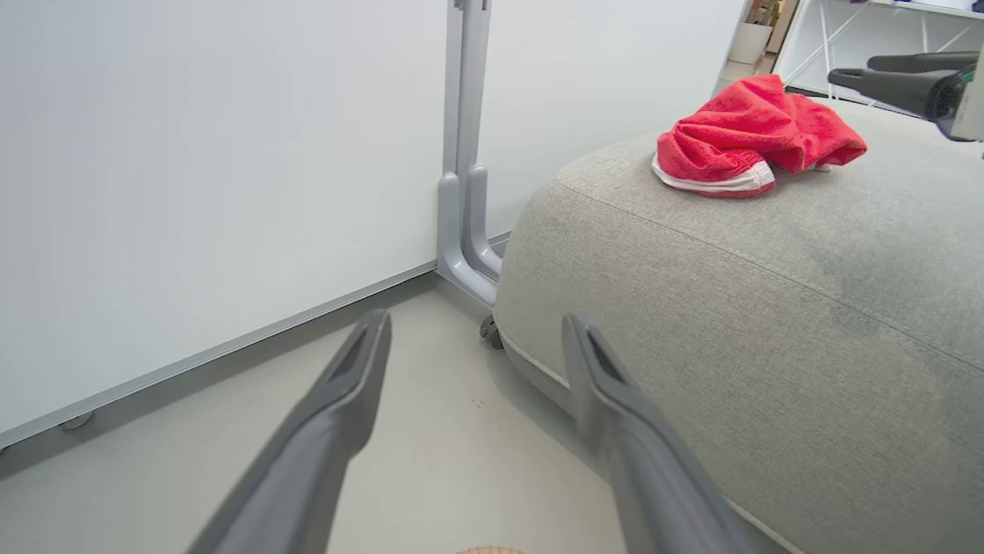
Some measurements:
object length the red garment = 19 cm
distance camera to the seat located at x=781, y=308 = 33 cm
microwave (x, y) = Can't see any microwave
the pale wall panel located at x=120, y=175 depth value = 41 cm
